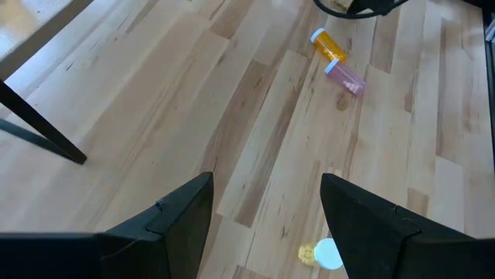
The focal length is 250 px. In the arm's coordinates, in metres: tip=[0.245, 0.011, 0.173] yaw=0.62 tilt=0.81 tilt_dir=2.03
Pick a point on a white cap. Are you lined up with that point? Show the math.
White cap: at (327, 256)
Spot straight below the gripper: (231, 232)
Error right in the image ≈ 0.082 m
Error up in the image ≈ -0.026 m
Image right, in the arm's axes = (cos(yaw), sin(yaw)) = (cos(0.62), sin(0.62)) = (0.814, 0.581)
Image up, in the arm's axes = (-sin(yaw), cos(yaw)) = (-0.581, 0.814)
Move = error right × image right + error up × image up = 0.082 × (0.814, 0.581) + (-0.026) × (-0.581, 0.814) = (0.082, 0.026) m
New position = tip + move = (0.245, 0.011) + (0.082, 0.026) = (0.327, 0.037) m
Distance to move = √(0.082² + 0.026²) = 0.086 m
Lined up (within 0.02 m)? 0.086 ≥ 0.02, so no
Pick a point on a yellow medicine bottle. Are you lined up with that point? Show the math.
Yellow medicine bottle: at (327, 46)
Spot straight below the gripper: (231, 232)
Error right in the image ≈ 0.146 m
Error up in the image ≈ 0.280 m
Image right, in the arm's axes = (cos(yaw), sin(yaw)) = (cos(0.62), sin(0.62)) = (0.814, 0.581)
Image up, in the arm's axes = (-sin(yaw), cos(yaw)) = (-0.581, 0.814)
Move = error right × image right + error up × image up = 0.146 × (0.814, 0.581) + 0.280 × (-0.581, 0.814) = (-0.044, 0.313) m
New position = tip + move = (0.245, 0.011) + (-0.044, 0.313) = (0.201, 0.324) m
Distance to move = √((-0.044)² + 0.313²) = 0.316 m
Lined up (within 0.02 m)? 0.316 ≥ 0.02, so no
